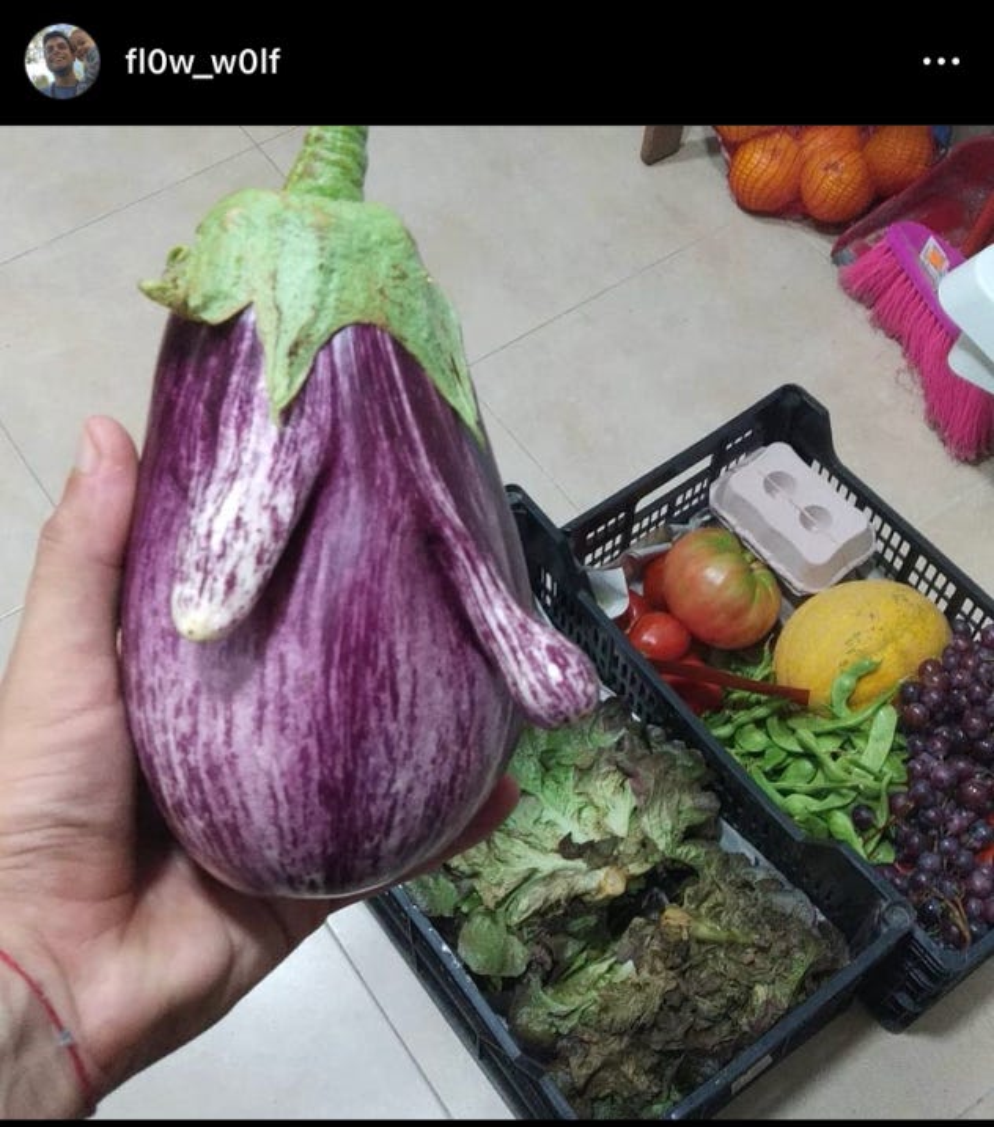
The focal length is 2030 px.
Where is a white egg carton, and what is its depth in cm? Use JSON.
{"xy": [793, 519], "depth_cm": 169.1}
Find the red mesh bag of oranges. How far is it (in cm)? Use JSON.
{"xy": [823, 167], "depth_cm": 203.6}
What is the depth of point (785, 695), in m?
1.61
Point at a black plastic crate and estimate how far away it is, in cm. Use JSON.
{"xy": [738, 811], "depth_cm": 159.1}
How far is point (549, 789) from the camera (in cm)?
154.5
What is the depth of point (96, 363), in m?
1.96
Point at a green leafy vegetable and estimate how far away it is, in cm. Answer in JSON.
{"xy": [625, 920], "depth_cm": 155.3}
